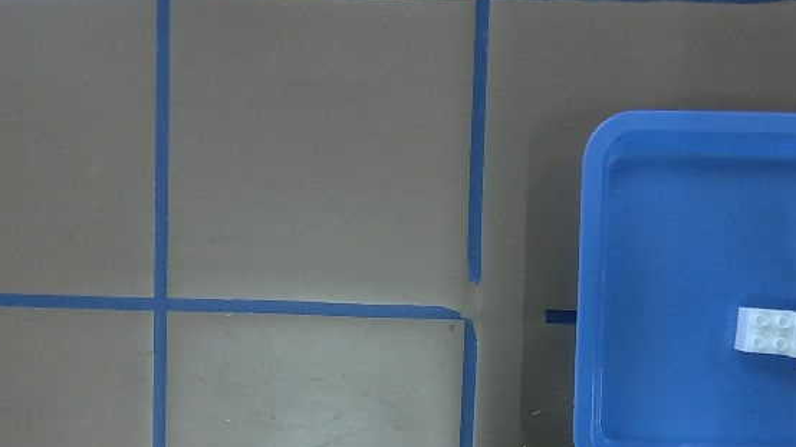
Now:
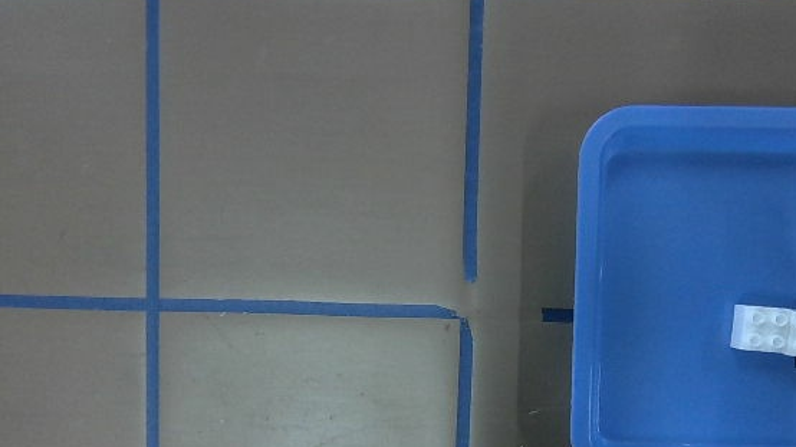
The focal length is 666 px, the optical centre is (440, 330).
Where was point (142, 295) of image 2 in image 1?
[151, 295]
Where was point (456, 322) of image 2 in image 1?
[460, 323]
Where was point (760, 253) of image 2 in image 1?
[761, 256]
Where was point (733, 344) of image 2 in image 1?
[737, 346]
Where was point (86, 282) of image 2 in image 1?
[95, 282]
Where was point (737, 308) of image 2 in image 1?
[742, 310]
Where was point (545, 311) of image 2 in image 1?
[548, 312]
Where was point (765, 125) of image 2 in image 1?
[766, 130]
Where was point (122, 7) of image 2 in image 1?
[134, 11]
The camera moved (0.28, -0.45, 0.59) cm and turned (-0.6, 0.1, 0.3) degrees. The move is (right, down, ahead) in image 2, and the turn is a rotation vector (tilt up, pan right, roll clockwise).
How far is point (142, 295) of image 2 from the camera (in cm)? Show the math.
Match in image 1: (151, 295)
Lens distortion: small
Without the rotation = (151, 295) rotated by (0.6, -0.1, -0.3) degrees = (149, 289)
Shift in x = 149 - 142 = 7 px, too small to triangulate
Estimated depth ≈ 51.2 cm
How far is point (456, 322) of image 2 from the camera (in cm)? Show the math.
Match in image 1: (460, 323)
Lens distortion: small
Without the rotation = (460, 323) rotated by (0.6, -0.1, -0.3) degrees = (459, 316)
Shift in y = 316 - 322 = -6 px, too small to triangulate
Estimated depth ≈ 50.5 cm
